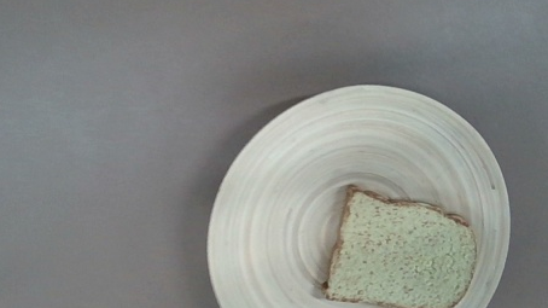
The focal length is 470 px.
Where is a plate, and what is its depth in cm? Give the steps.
Pixel: (391, 141)
Edges: (209, 235), (508, 235)
Size in pixels = 508 − 209 = 299 px
Real size ≈ 30.1 cm
Depth = focal length × real size / size in pixels = 470 × 30.1 / 299 = 47.3 cm
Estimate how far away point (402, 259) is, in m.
0.470
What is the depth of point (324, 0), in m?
0.448
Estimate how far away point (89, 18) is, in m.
0.419
